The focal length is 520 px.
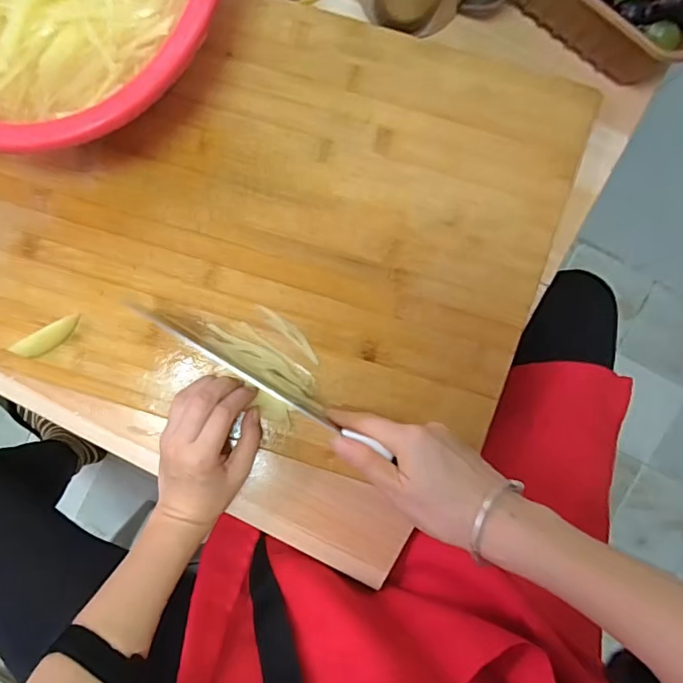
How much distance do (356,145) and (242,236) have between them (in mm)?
117

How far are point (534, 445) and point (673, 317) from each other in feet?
2.317

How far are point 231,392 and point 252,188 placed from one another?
0.169 meters

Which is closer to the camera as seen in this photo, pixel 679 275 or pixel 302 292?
pixel 302 292

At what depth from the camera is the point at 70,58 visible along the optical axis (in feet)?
1.230

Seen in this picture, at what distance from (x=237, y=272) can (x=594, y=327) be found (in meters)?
0.366

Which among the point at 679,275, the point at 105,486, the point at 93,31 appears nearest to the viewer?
the point at 93,31

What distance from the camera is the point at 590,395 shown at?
52.4cm

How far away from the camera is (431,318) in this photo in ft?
1.498

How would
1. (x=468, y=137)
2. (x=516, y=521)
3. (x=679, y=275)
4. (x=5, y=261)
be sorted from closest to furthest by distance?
(x=516, y=521)
(x=5, y=261)
(x=468, y=137)
(x=679, y=275)

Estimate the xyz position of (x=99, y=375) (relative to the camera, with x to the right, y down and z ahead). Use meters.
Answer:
(-0.207, 0.029, 0.414)

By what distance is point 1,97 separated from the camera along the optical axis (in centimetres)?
36.8

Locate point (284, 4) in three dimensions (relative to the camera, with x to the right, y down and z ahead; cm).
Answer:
(-5.1, -26.5, 45.9)

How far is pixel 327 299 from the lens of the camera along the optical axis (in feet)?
1.444

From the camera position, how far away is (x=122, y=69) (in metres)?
0.382

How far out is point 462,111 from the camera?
472 millimetres

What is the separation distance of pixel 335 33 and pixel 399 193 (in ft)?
0.450

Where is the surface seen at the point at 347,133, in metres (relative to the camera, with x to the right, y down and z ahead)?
(0.000, -0.164, 0.456)

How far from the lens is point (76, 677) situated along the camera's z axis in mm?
260

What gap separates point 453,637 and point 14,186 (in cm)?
50.5

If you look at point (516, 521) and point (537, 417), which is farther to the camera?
point (537, 417)

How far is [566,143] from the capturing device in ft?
1.582

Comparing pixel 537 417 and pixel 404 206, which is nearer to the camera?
pixel 404 206
